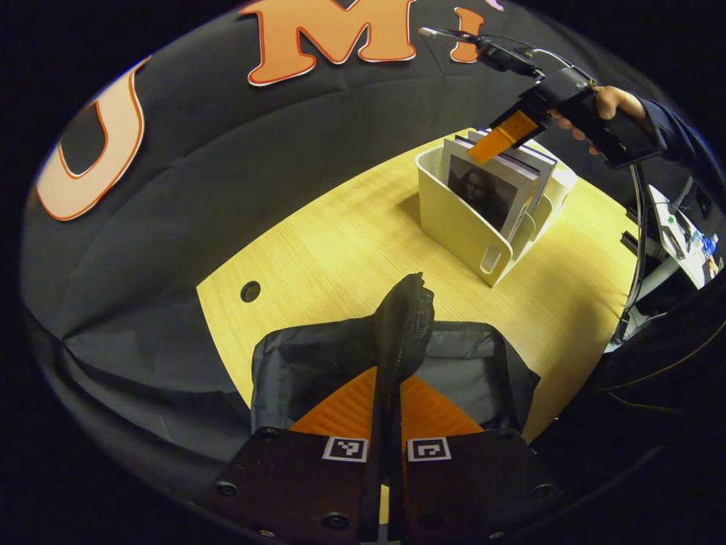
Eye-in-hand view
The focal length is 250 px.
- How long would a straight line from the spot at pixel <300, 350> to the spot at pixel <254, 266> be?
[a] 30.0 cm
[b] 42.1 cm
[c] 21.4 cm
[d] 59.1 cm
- a
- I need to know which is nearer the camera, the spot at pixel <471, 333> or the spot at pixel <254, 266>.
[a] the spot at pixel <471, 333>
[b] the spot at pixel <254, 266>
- a
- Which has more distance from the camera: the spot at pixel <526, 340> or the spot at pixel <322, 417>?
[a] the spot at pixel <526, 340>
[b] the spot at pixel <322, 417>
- a
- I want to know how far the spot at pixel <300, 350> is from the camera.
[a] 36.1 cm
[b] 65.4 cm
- a
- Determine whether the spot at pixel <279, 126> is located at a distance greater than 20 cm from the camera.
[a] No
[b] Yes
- b
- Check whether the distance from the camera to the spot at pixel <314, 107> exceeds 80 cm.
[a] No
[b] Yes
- a
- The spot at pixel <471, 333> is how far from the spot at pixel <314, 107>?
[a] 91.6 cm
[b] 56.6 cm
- b
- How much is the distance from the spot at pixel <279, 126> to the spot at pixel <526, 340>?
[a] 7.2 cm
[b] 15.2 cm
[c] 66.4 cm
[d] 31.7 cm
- c
